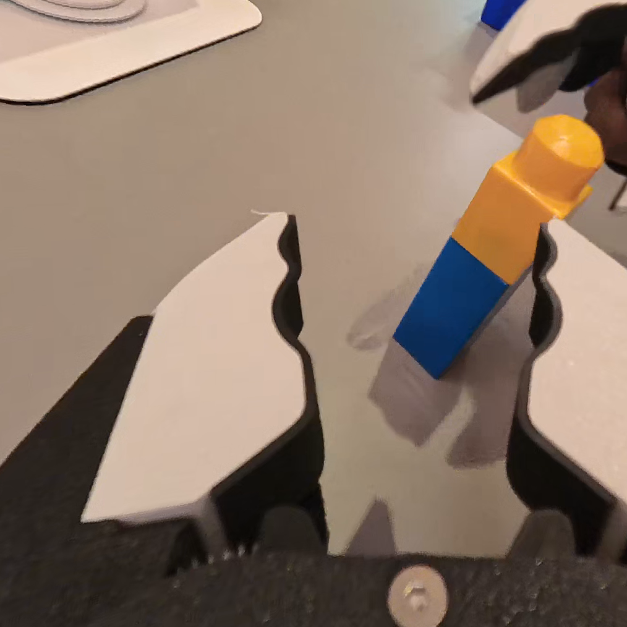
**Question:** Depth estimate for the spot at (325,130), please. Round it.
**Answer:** 13 in

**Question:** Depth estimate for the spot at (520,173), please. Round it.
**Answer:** 6 in

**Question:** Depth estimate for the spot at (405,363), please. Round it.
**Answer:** 10 in

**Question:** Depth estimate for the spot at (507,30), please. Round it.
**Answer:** 6 in

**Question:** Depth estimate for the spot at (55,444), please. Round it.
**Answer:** 3 in

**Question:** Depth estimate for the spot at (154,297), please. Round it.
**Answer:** 9 in

